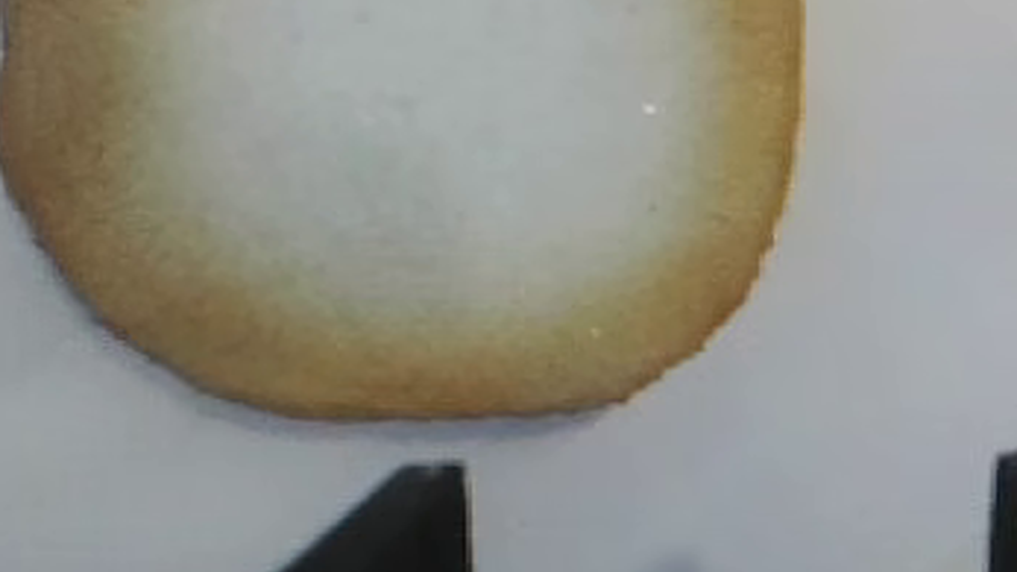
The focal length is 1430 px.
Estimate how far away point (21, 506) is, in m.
0.193
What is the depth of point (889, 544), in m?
0.215
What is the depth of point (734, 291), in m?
0.185
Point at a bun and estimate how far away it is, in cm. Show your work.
Pixel: (405, 33)
Edge pixels: (1, 33), (804, 33)
Span in the image = 804 − 1 = 803 px
Physical span ≈ 9.4 cm
Depth = focal length × physical span / span in the image = 1430 × 9.4 / 803 = 16.7 cm
